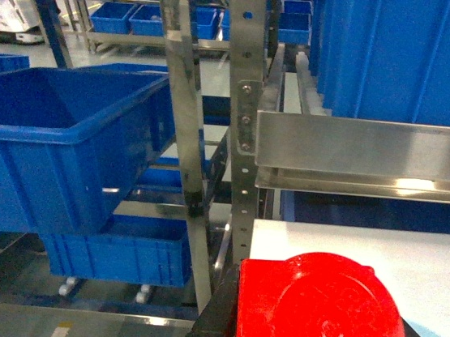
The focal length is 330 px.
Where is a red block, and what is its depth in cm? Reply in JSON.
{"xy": [318, 324], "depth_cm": 6.4}
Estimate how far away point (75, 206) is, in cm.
45.7
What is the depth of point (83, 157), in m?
0.434
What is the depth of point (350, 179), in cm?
41.3
